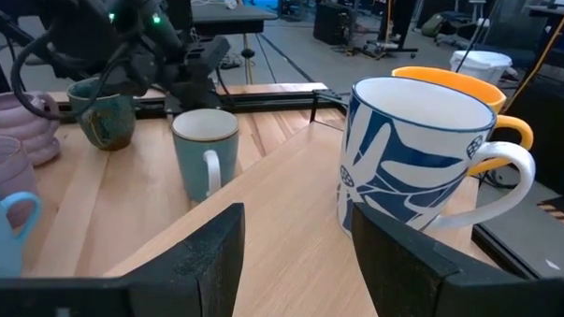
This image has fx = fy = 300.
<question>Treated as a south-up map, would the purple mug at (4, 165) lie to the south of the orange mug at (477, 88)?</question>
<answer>no</answer>
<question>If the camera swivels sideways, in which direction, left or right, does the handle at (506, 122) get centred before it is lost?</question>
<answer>right</answer>
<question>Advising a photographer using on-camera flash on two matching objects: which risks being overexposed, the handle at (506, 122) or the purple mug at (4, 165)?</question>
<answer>the handle</answer>
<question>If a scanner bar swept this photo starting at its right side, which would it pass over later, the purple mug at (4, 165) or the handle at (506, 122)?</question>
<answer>the purple mug</answer>
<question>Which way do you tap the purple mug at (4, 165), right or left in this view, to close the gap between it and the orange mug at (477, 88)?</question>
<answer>right</answer>
